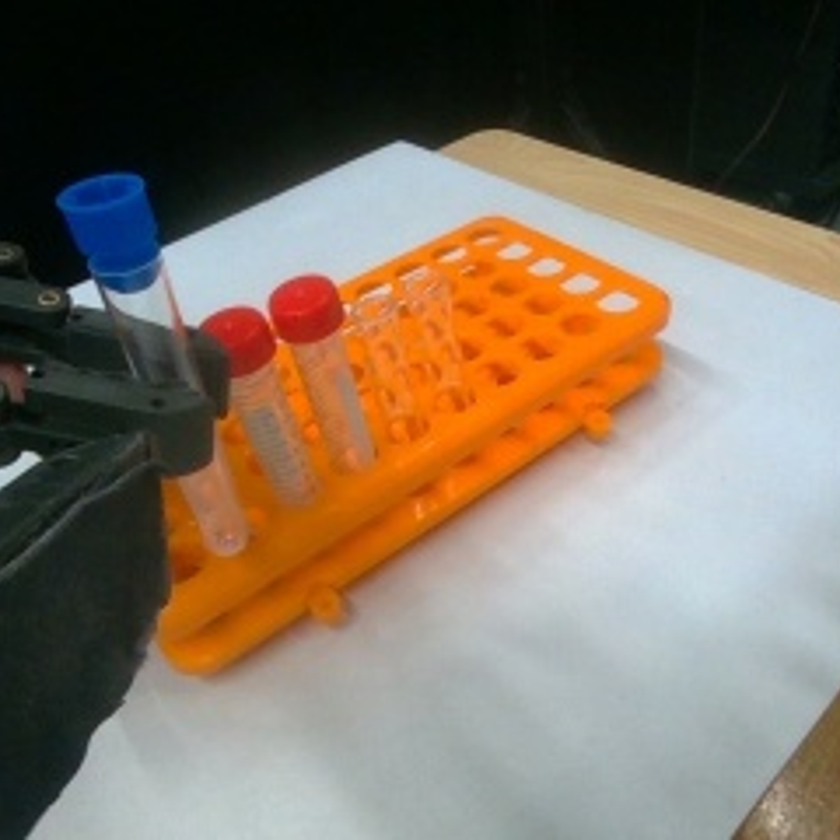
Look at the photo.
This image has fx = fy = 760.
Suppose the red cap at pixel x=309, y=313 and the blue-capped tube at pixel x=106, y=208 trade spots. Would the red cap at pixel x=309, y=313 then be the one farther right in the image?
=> no
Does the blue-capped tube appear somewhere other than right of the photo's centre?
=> yes
